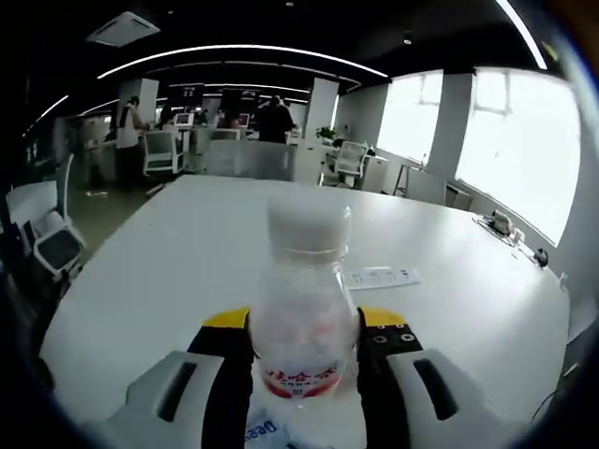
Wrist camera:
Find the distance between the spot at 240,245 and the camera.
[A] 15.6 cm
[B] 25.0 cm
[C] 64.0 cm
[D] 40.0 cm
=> [D] 40.0 cm
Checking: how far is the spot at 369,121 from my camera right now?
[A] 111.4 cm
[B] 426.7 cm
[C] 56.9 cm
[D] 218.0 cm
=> [B] 426.7 cm
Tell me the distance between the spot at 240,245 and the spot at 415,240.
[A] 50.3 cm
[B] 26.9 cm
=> [A] 50.3 cm
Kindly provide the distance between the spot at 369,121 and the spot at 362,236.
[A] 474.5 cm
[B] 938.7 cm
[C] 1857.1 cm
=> [A] 474.5 cm
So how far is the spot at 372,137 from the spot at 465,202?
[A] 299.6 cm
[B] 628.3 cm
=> [A] 299.6 cm
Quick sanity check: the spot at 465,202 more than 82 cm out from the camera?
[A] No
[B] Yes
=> [B] Yes
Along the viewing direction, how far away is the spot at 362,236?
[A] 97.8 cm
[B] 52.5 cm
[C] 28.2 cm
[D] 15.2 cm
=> [B] 52.5 cm
